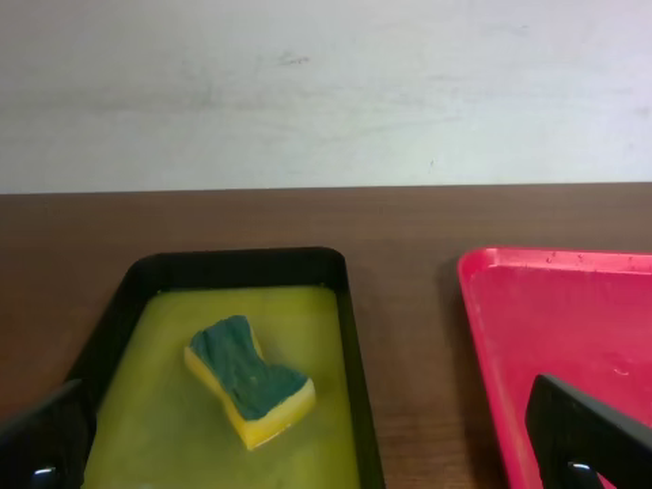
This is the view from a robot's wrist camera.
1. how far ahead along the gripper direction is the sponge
13.4 cm
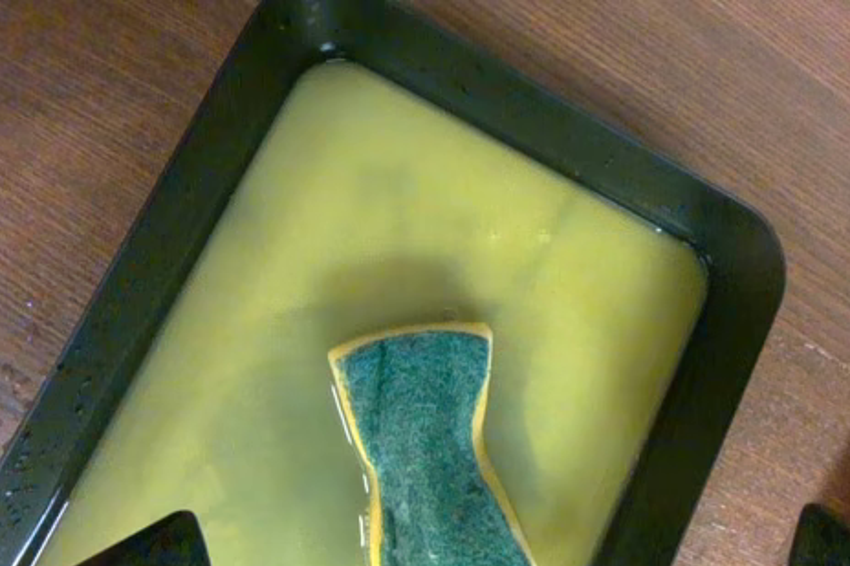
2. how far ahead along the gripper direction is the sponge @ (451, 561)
6.4 cm
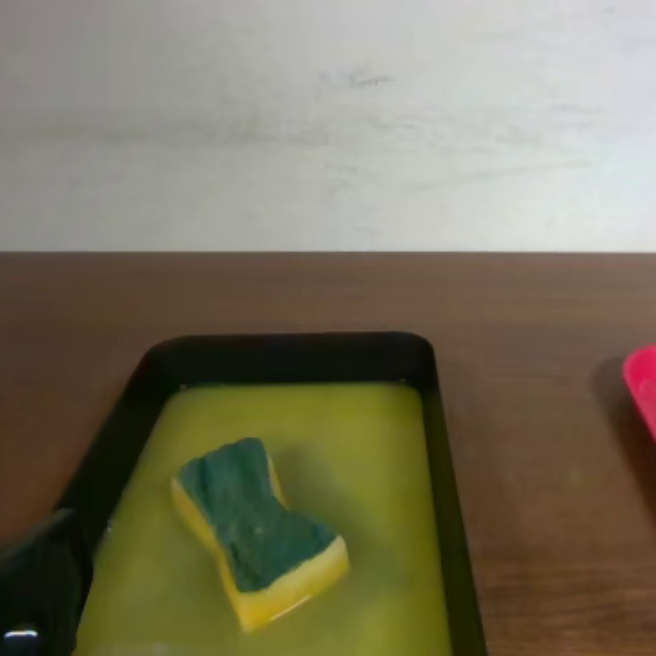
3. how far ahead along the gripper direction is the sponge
12.1 cm
